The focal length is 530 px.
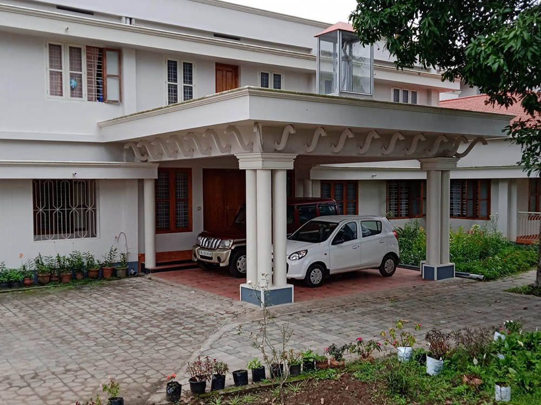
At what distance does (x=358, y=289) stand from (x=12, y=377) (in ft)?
25.4

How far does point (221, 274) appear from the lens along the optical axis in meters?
14.6

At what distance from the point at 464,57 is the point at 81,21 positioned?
30.5 ft

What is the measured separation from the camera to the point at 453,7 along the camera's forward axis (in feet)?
30.0

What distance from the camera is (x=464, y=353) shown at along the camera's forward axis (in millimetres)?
6812

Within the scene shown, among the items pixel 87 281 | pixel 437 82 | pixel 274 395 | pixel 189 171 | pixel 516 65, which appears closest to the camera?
pixel 274 395

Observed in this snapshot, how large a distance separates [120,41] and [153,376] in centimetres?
995

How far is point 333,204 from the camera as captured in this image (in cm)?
1573

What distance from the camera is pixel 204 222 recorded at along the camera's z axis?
16656 millimetres

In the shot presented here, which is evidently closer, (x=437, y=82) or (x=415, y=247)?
(x=415, y=247)

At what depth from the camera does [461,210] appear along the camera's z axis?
21922 mm

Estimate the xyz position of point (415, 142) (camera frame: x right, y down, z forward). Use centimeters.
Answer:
(349, -144, 1283)

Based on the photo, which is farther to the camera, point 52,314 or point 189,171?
point 189,171

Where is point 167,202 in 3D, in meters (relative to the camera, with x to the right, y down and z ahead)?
(-3.07, -0.01, 15.99)

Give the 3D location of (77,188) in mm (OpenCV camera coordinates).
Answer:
(-5177, -384, 14273)

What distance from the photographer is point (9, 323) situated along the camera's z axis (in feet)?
32.2

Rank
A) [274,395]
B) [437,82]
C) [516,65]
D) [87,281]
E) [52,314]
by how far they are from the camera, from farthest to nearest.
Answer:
[437,82] > [87,281] > [52,314] > [516,65] > [274,395]

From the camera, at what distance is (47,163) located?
42.3ft

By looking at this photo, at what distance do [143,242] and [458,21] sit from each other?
10.1m

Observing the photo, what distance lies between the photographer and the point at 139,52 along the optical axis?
15.0m

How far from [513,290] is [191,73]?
34.7 ft

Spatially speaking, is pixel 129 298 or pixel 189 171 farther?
pixel 189 171

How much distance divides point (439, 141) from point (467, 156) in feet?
29.8
